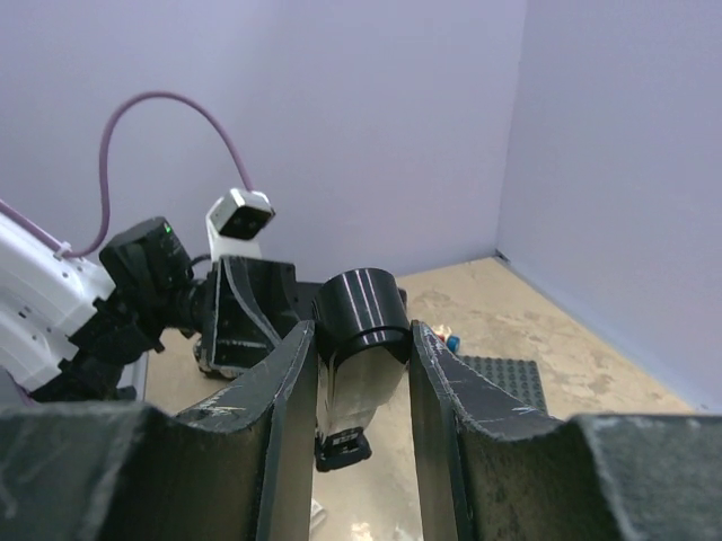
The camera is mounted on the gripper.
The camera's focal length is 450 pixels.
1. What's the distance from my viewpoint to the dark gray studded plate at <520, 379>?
Roughly 63.7 cm from the viewpoint.
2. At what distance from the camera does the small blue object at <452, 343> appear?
68.9 cm from the camera.
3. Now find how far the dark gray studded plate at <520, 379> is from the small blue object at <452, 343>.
About 11.2 cm, straight-line.
